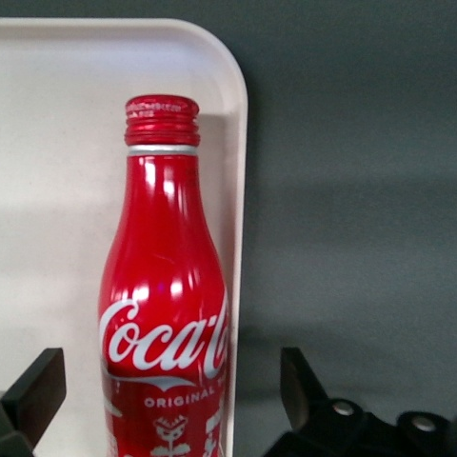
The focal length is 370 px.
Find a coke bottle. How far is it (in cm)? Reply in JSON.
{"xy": [164, 305], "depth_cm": 13.1}
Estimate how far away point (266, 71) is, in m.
0.165
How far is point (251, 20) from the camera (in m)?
0.162
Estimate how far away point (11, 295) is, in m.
0.183
